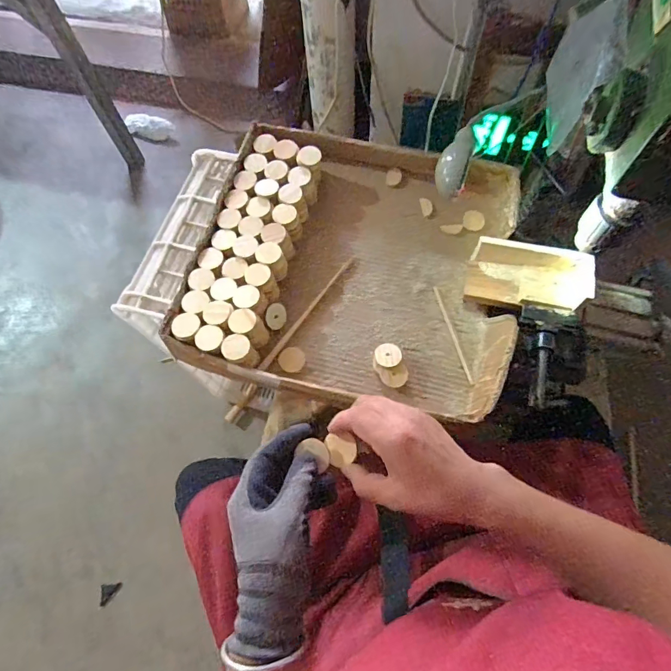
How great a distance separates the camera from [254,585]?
0.339 m

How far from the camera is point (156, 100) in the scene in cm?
168.7

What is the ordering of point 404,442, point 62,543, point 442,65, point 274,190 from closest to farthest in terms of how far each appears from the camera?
point 404,442, point 274,190, point 442,65, point 62,543

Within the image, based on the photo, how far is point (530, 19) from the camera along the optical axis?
23.70 inches

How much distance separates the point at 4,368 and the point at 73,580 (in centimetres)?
63.2

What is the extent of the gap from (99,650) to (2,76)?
203.6 centimetres

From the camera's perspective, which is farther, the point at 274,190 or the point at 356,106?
the point at 356,106

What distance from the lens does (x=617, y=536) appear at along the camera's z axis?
355mm

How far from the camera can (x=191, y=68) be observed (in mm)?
1686

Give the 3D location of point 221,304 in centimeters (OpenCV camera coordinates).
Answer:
(-14.8, -4.0, 56.9)

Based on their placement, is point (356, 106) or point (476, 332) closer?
point (476, 332)

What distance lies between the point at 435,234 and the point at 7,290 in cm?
140.4

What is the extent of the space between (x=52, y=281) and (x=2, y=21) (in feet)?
4.662

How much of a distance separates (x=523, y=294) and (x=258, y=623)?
1.585 feet

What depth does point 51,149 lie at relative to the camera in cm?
160.1

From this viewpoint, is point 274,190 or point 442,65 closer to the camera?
point 274,190

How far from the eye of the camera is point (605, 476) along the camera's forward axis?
58.5 centimetres

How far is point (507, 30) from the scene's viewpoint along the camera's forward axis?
632 millimetres

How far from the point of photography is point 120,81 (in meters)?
1.606

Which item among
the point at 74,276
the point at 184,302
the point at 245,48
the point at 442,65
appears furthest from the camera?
the point at 245,48

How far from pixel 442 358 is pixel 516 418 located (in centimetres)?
15.4

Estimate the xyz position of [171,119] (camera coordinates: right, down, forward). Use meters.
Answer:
(-0.600, -0.789, 1.594)

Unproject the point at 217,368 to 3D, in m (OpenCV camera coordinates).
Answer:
(-0.151, 0.042, 0.555)
